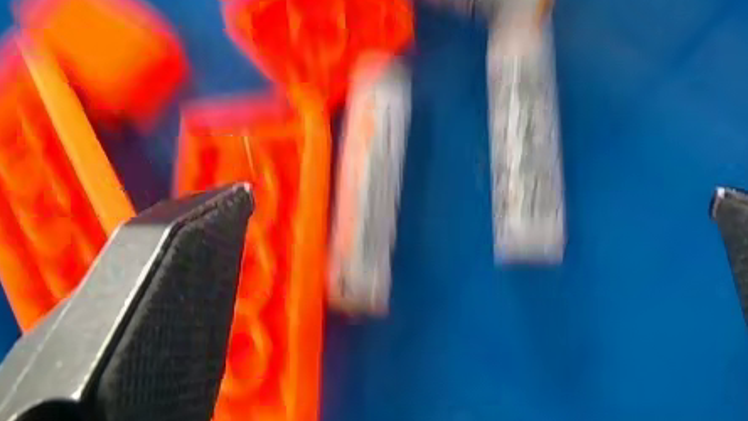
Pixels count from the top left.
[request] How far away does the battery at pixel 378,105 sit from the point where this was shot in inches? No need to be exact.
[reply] 6 in
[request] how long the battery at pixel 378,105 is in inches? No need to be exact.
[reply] 2 in
